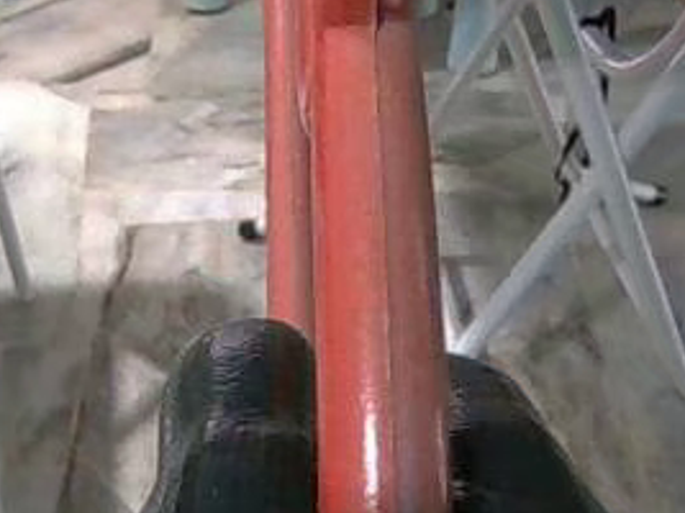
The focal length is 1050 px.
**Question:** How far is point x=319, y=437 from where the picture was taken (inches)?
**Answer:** The camera is 2.7 inches from point x=319, y=437.

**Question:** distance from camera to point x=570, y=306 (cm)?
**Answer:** Maybe 134.0 centimeters.

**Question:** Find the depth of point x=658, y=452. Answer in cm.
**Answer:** I'd estimate 114.7 centimeters.

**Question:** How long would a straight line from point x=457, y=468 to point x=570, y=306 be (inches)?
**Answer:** That's roughly 51.3 inches.

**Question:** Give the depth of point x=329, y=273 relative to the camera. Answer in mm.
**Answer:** Somewhere near 72 millimeters.

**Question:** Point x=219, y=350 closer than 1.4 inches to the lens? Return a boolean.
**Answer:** false

